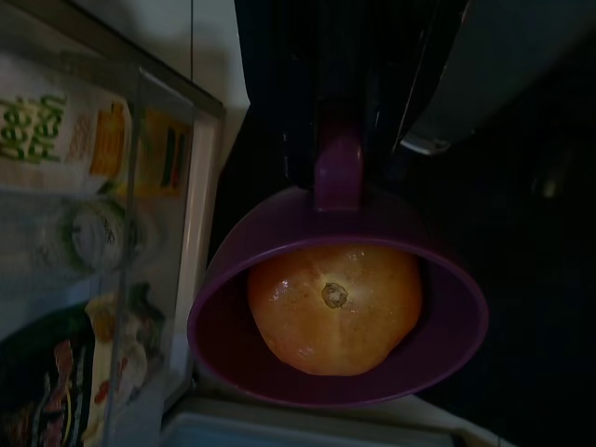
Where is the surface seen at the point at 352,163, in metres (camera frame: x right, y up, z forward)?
(0.011, 0.011, 0.078)

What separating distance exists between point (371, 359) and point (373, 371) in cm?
1.6

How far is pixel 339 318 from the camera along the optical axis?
121mm

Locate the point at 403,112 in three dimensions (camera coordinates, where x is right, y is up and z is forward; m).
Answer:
(0.020, 0.020, 0.071)

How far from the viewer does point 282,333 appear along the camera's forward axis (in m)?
0.126

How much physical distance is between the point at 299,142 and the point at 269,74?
0.016 meters

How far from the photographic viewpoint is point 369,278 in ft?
0.383

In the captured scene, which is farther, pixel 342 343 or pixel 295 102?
pixel 342 343

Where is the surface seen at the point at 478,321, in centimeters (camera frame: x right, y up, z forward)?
(5.8, -3.3, 12.2)

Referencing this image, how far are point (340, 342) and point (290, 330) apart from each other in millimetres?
17

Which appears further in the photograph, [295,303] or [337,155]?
[295,303]

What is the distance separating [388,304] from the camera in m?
0.120

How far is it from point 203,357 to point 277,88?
0.095 meters

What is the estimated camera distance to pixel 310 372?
0.133 meters

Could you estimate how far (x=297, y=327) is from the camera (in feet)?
0.406

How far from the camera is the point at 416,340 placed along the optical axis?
0.140 m

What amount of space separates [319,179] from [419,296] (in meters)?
0.066

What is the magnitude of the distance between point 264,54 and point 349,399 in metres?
0.124

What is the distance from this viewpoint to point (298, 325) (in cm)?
12.4

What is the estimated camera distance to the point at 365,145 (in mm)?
78

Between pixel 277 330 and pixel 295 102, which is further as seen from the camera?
pixel 277 330
